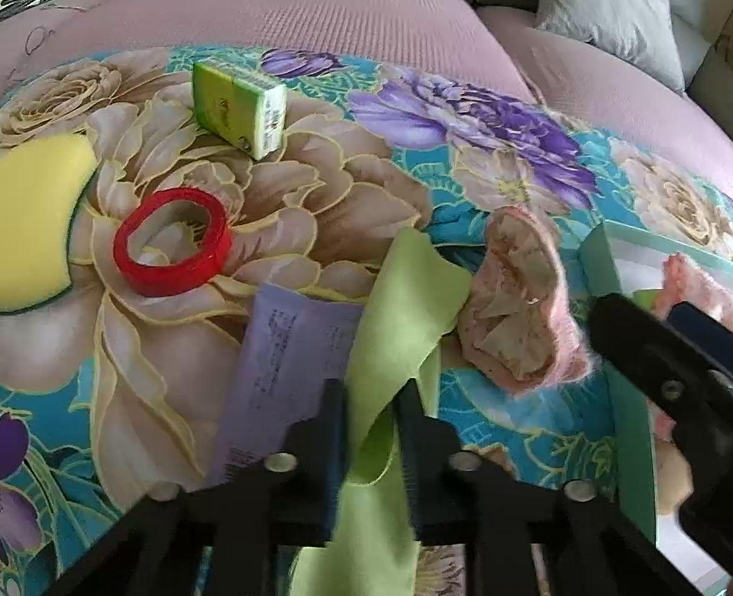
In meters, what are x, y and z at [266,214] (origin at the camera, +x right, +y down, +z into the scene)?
(-0.050, -0.042, 0.184)

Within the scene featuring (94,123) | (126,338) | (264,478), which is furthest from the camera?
(94,123)

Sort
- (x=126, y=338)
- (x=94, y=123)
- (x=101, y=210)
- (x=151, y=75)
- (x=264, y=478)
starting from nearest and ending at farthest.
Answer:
(x=264, y=478)
(x=126, y=338)
(x=101, y=210)
(x=94, y=123)
(x=151, y=75)

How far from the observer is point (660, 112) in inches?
16.88

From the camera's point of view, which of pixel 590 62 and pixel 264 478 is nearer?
pixel 264 478

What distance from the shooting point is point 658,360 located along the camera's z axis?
0.074 metres

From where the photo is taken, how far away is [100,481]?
11.2cm

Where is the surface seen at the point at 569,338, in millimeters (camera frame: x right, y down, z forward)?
(79, 16, 132)

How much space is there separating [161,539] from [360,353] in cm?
8.6

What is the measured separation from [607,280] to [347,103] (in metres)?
0.209

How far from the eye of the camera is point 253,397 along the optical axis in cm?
13.7

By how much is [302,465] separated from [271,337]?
0.249ft

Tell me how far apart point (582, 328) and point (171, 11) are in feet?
1.804

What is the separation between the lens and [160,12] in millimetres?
333

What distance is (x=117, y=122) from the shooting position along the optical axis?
20.2 centimetres

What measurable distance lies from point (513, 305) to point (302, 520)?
11.9 cm

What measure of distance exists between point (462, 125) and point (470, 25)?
0.331 m

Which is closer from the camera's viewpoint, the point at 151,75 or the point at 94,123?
the point at 94,123

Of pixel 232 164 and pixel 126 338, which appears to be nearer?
pixel 126 338

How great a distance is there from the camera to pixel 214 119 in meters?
0.201

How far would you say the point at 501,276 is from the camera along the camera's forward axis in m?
0.152

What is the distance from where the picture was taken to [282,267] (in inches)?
6.74

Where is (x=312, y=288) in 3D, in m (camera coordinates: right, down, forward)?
(-0.024, -0.004, 0.168)
